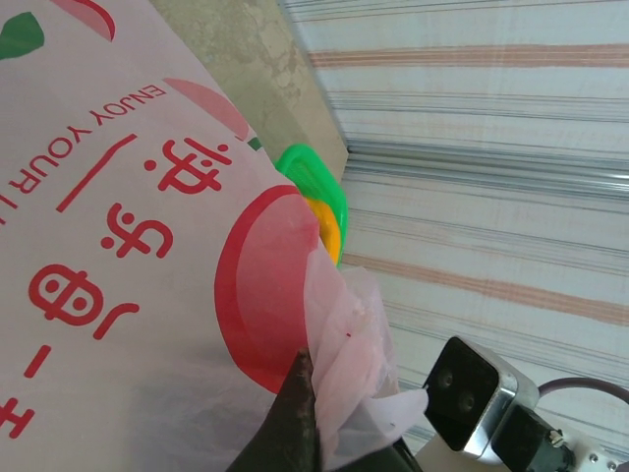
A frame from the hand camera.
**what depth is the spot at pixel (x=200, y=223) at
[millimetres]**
148

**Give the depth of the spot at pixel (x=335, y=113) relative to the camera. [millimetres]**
802

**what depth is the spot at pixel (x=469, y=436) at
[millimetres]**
160

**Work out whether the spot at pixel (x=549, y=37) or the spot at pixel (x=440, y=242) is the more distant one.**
spot at pixel (x=440, y=242)

